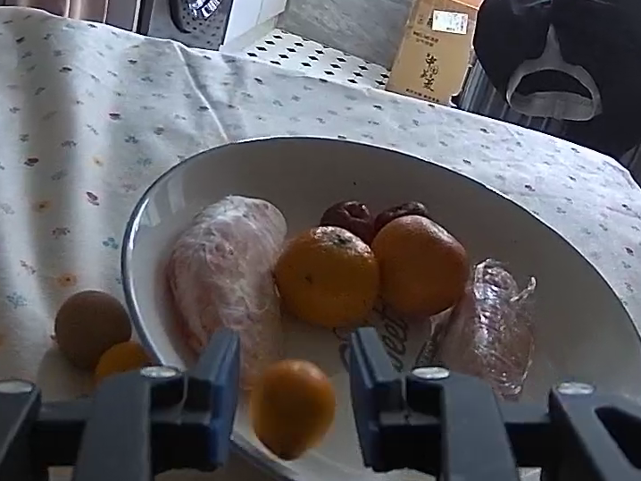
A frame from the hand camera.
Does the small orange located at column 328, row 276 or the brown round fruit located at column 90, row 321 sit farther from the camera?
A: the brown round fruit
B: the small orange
B
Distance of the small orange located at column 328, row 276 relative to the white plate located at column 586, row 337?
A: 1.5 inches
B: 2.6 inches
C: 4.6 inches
C
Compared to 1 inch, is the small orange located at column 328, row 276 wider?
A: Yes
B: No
A
